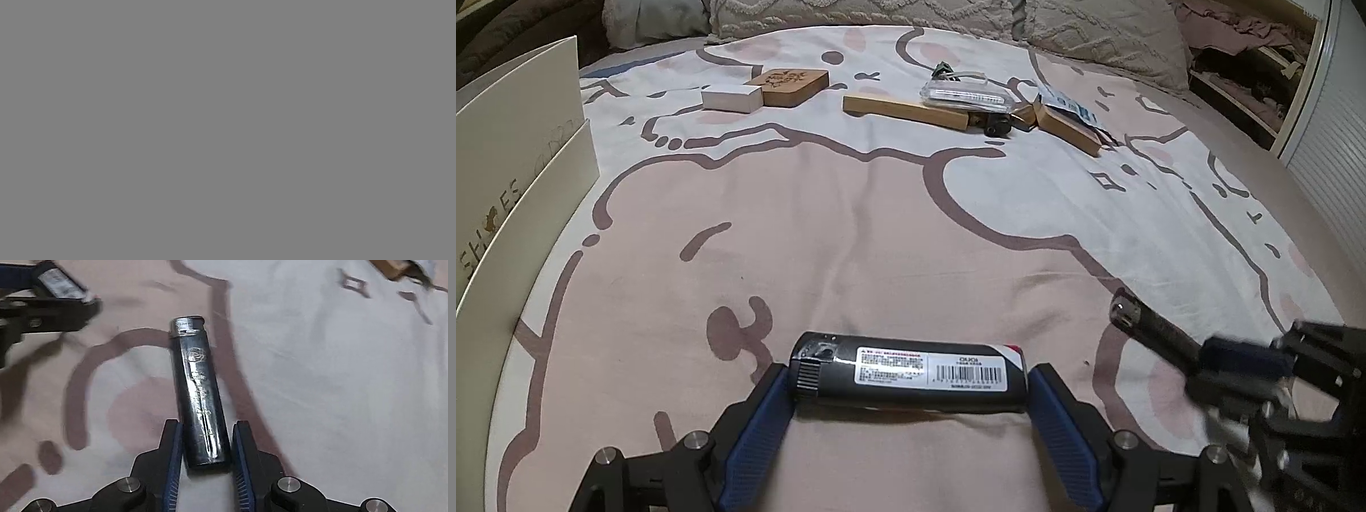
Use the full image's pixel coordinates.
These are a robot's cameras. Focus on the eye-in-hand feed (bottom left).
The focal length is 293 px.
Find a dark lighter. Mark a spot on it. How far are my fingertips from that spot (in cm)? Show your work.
Where the fingertips would meet: at (211, 436), depth ≈ 12.9 cm
Dark lighter: at (199, 380), depth ≈ 12.8 cm
Ahead = object depth - fingertip depth = 12.8 - 12.9 = -0.1 cm
Right of the fingertips ≈ -0.5 cm
Down from the fingertips ≈ -2.5 cm
Straight-line distance = √(ahead² + right² + down²) = √((-0.1)² + (-0.5)² + (-2.5)²) = 2.6 cm
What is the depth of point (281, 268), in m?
0.202
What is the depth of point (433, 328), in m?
0.174
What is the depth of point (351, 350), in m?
0.152
